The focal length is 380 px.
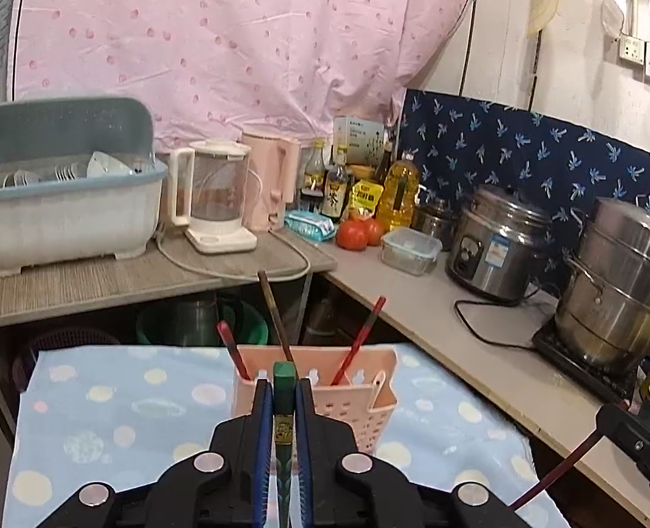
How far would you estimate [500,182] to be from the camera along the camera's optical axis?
44.03 inches

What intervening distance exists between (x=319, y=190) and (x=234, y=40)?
543mm

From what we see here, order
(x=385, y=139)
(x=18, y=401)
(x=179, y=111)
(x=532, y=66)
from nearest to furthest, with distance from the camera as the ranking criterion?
(x=18, y=401) → (x=179, y=111) → (x=532, y=66) → (x=385, y=139)

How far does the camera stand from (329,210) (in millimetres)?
1193

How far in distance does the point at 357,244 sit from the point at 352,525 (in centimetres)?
97.1

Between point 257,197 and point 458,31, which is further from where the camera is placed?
point 458,31

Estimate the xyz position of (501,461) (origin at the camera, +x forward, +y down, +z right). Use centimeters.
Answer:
(46.6, 28.7, 27.5)

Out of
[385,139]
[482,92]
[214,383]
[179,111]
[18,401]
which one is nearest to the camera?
[214,383]

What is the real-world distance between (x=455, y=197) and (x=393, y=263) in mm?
489

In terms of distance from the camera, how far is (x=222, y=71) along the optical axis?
2.858 ft

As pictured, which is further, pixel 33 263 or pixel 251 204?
pixel 251 204

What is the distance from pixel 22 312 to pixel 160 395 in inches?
10.70

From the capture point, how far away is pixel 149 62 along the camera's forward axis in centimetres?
73.6

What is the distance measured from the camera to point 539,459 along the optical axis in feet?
1.712

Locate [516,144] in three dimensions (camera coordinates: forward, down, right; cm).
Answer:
(103.5, -38.0, 60.8)

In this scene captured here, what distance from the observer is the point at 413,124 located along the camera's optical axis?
4.395 feet

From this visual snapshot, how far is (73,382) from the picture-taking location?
429 millimetres

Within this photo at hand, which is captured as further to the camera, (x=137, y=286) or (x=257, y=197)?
(x=257, y=197)

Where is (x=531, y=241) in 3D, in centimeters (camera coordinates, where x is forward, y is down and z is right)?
(83.9, -6.5, 51.8)

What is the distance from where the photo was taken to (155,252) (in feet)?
2.379

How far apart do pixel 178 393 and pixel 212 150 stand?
1.601 feet

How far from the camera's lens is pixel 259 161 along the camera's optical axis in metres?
0.869

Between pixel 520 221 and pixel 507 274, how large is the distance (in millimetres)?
137
